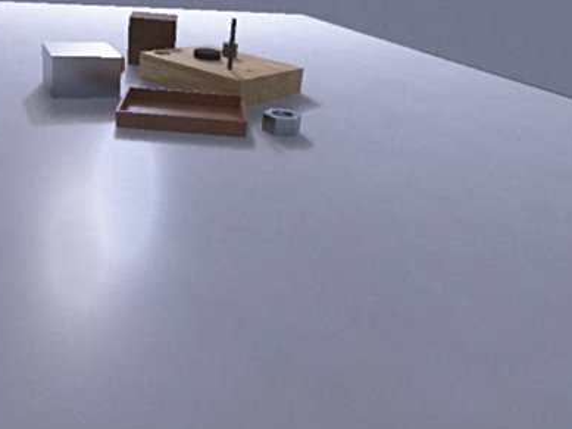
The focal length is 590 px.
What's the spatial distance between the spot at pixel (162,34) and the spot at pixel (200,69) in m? 0.137 m
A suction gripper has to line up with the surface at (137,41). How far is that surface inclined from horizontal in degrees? 90 deg
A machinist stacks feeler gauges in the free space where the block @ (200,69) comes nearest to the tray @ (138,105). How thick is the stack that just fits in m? 0.005 m
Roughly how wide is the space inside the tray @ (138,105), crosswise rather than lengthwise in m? 0.083 m
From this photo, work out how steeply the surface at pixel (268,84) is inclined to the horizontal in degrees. 89 deg
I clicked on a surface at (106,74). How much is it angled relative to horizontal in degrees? 90 deg
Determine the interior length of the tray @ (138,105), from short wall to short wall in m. 0.112 m
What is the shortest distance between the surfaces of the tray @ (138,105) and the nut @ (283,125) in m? 0.016 m
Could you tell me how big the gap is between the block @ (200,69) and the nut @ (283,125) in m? 0.055 m
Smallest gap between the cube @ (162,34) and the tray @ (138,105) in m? 0.166 m
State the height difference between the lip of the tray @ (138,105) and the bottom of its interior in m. 0.013 m
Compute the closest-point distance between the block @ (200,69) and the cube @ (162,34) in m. 0.014 m
